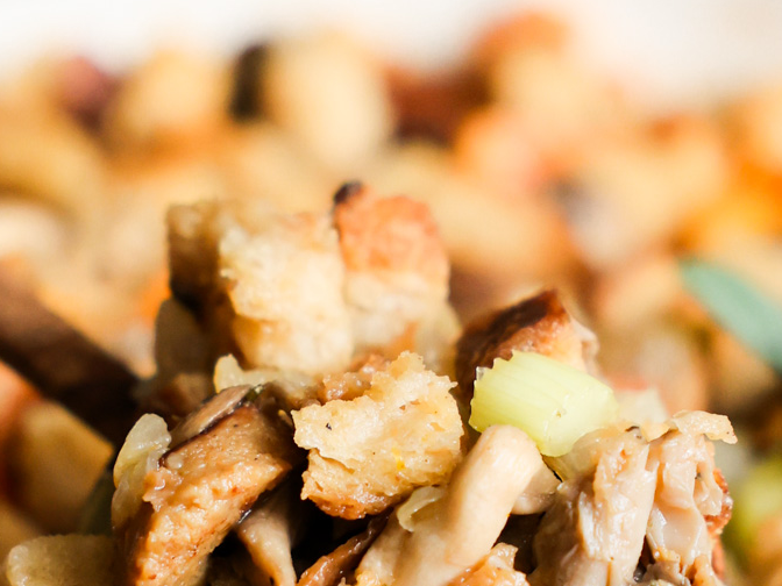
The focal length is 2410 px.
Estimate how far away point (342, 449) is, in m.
0.265
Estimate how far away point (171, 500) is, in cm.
26.5
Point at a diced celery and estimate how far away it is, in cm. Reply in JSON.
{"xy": [542, 400], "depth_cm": 27.0}
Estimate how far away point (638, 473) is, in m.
0.262
